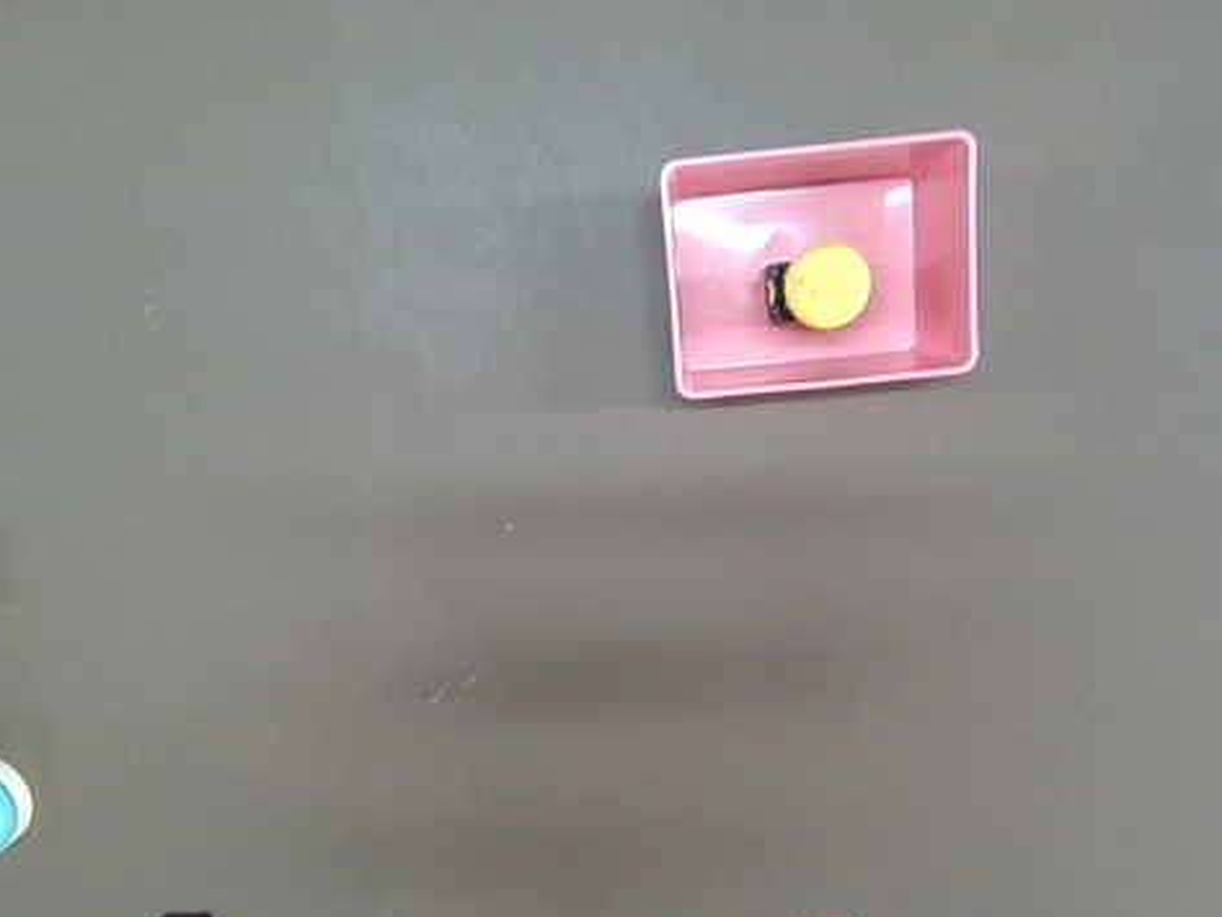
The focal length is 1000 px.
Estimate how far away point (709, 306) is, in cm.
53.6
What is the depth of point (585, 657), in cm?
58.4
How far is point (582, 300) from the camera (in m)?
0.537
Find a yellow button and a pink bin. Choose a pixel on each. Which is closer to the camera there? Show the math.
Yellow button: at (828, 280), depth ≈ 45.4 cm
Pink bin: at (897, 197), depth ≈ 52.1 cm
Compare the depths: 45.4 < 52.1
Answer: yellow button
